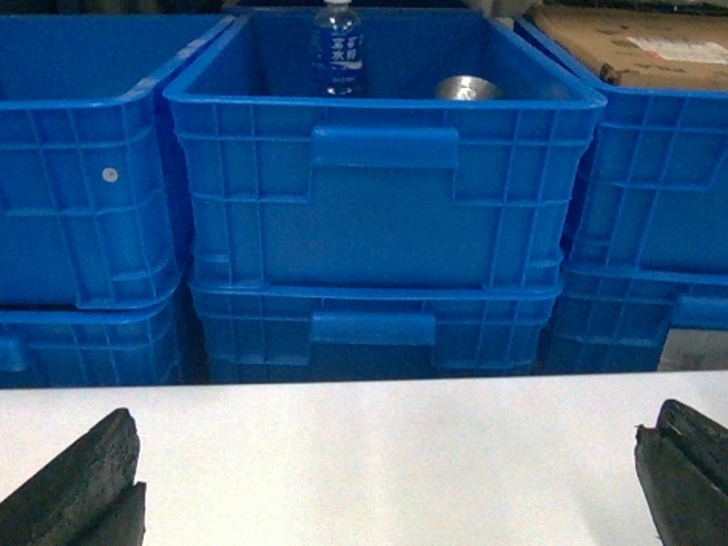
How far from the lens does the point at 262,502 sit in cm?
39.0

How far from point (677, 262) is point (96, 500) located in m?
0.560

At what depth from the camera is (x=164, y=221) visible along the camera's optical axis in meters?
0.471

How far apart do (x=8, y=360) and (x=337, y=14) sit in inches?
19.48

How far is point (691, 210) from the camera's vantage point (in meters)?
0.523

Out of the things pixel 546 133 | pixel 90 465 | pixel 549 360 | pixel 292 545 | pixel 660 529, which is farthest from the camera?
pixel 549 360

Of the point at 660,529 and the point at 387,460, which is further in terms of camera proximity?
the point at 387,460

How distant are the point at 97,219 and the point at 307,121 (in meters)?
0.161

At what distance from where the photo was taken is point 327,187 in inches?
18.22

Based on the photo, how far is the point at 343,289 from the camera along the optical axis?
0.510 metres

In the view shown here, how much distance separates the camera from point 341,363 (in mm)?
546

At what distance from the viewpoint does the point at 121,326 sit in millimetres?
469

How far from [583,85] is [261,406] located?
1.134ft

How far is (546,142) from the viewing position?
0.451m

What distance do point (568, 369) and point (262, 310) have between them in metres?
0.304

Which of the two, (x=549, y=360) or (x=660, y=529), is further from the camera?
(x=549, y=360)

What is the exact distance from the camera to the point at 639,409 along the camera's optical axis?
1.549 feet

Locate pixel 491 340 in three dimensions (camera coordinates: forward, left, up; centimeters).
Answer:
(53.9, -10.8, -5.8)

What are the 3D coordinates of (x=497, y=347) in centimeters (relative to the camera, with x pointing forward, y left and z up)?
(54.5, -11.5, -6.5)

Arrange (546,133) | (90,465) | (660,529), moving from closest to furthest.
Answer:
(90,465) < (660,529) < (546,133)

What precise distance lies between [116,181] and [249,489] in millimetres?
224

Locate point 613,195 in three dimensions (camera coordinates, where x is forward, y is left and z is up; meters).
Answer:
(0.519, -0.204, 0.064)

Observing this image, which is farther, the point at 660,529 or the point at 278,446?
the point at 278,446
